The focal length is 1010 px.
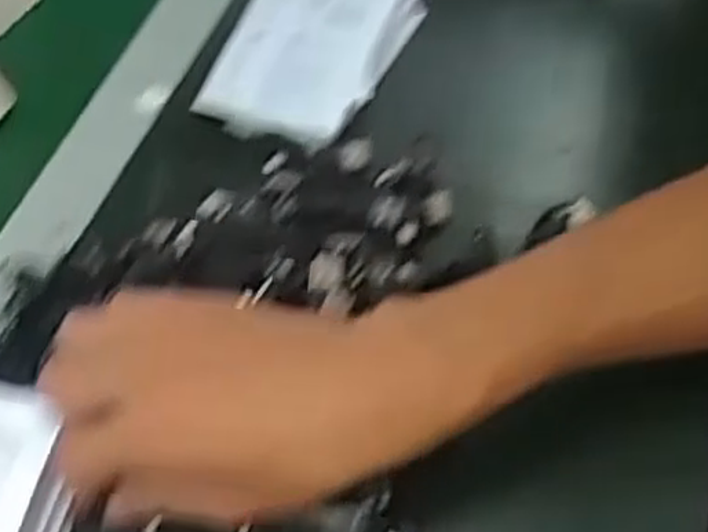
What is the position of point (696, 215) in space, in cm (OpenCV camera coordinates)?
(12.6, -1.9, 38.4)

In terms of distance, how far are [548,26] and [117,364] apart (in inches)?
17.66

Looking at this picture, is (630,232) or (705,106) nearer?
(630,232)

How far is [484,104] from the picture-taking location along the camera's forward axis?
72.3 cm

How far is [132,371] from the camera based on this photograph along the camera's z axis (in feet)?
1.172

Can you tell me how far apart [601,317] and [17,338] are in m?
0.258

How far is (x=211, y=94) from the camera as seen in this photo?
51.2cm

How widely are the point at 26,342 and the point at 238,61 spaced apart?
7.07 inches

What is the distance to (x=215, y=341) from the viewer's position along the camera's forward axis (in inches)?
14.18

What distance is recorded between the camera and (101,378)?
36.3cm

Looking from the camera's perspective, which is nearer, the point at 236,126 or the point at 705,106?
the point at 236,126

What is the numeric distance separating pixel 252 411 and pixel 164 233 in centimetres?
16.1

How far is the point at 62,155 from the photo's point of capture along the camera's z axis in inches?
20.10

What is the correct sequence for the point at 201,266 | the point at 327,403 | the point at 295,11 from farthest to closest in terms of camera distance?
the point at 295,11 → the point at 201,266 → the point at 327,403

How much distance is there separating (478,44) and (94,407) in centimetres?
42.3

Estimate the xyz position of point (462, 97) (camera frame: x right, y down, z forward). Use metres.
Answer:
(0.077, -0.120, 0.720)

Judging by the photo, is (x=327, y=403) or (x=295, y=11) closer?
(x=327, y=403)

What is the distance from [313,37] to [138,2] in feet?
0.710

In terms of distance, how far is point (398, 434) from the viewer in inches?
14.01

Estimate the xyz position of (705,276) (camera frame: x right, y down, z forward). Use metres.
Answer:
(0.125, 0.003, 0.373)

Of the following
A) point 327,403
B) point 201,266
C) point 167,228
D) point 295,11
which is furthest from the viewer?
point 295,11

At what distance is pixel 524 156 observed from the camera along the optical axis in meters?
0.555

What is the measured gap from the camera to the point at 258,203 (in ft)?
1.558
